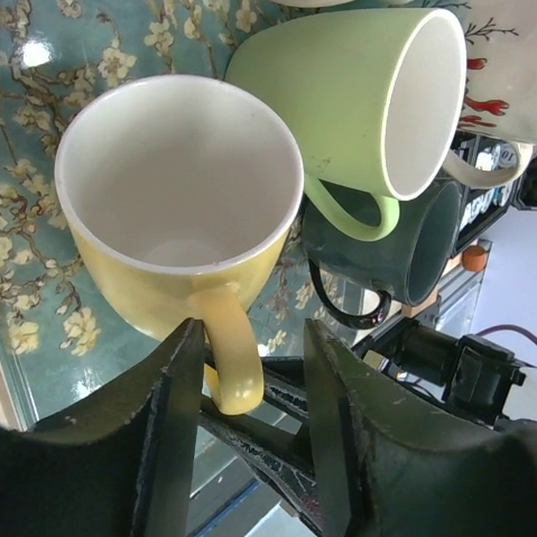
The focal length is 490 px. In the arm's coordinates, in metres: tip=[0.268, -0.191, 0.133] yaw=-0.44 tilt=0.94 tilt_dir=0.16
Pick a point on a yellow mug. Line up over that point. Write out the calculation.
Yellow mug: at (177, 163)
Where the gripper would land: (64, 246)
Gap right in the picture ≈ 0.024 m
Gap up in the picture ≈ 0.040 m
Picture right, in the arm's axes = (cos(yaw), sin(yaw)) = (cos(-0.44), sin(-0.44)) = (0.905, -0.426)
Picture up, in the arm's axes = (-sin(yaw), cos(yaw)) = (0.426, 0.905)
Move = gap right × picture right + gap up × picture up = 0.024 × (0.905, -0.426) + 0.040 × (0.426, 0.905) = (0.039, 0.026) m
New position = tip + move = (0.268, -0.191) + (0.039, 0.026) = (0.307, -0.165) m
Length of the move = √(0.039² + 0.026²) = 0.047 m
Lined up before the move (within 0.02 m)? 0.047 ≥ 0.02, so no
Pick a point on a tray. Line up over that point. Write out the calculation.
Tray: at (12, 62)
Where the gripper would land: (64, 246)
Gap right in the picture ≈ -0.012 m
Gap up in the picture ≈ 0.076 m
Picture right, in the arm's axes = (cos(yaw), sin(yaw)) = (cos(-0.44), sin(-0.44)) = (0.905, -0.426)
Picture up, in the arm's axes = (-sin(yaw), cos(yaw)) = (0.426, 0.905)
Move = gap right × picture right + gap up × picture up = -0.012 × (0.905, -0.426) + 0.076 × (0.426, 0.905) = (0.022, 0.074) m
New position = tip + move = (0.268, -0.191) + (0.022, 0.074) = (0.290, -0.117) m
Length of the move = √(0.022² + 0.074²) = 0.077 m
Lined up before the move (within 0.02 m)? 0.077 ≥ 0.02, so no
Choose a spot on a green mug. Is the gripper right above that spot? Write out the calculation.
Green mug: at (355, 72)
Where the gripper would land: (64, 246)
Gap right in the picture ≈ 0.087 m
Gap up in the picture ≈ 0.073 m
Picture right, in the arm's axes = (cos(yaw), sin(yaw)) = (cos(-0.44), sin(-0.44)) = (0.905, -0.426)
Picture up, in the arm's axes = (-sin(yaw), cos(yaw)) = (0.426, 0.905)
Move = gap right × picture right + gap up × picture up = 0.087 × (0.905, -0.426) + 0.073 × (0.426, 0.905) = (0.110, 0.029) m
New position = tip + move = (0.268, -0.191) + (0.110, 0.029) = (0.378, -0.162) m
Length of the move = √(0.110² + 0.029²) = 0.114 m
Lined up (within 0.02 m)? 0.114 ≥ 0.02, so no
